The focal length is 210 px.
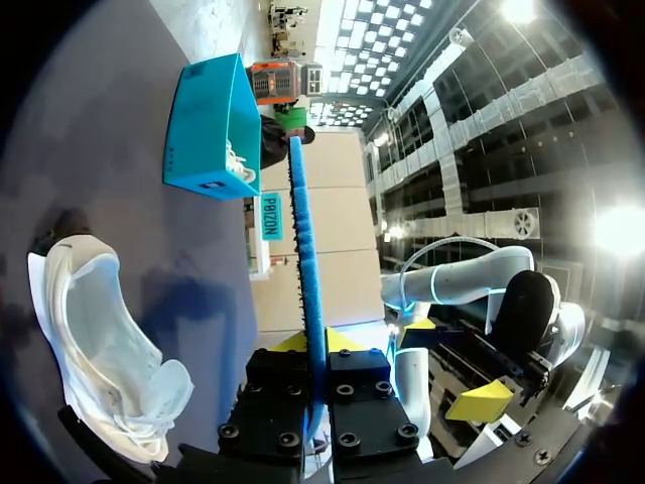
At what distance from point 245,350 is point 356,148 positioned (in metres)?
2.556

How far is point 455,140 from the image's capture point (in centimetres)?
366.5

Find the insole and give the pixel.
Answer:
[304, 262]

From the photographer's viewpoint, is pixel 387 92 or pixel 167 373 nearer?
pixel 167 373

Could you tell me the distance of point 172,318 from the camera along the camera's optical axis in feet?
1.065

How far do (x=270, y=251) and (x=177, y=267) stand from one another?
1.956 metres

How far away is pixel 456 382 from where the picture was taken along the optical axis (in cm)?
377.0

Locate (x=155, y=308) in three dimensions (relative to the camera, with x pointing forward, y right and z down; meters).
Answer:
(0.275, -0.284, 0.105)

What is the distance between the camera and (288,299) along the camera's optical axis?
7.168 ft

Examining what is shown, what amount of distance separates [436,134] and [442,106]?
78.9 centimetres

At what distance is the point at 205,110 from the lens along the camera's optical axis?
11.97 inches

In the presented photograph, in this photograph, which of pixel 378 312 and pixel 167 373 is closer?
pixel 167 373

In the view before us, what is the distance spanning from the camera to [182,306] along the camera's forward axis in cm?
37.2

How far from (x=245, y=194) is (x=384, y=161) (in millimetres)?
7357

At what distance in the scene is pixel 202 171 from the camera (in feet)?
1.056

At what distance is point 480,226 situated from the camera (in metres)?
3.480

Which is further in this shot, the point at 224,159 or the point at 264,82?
the point at 264,82

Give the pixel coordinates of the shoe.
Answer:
[102, 334]

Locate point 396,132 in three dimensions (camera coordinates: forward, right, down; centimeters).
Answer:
(588.8, 246.9, -371.9)
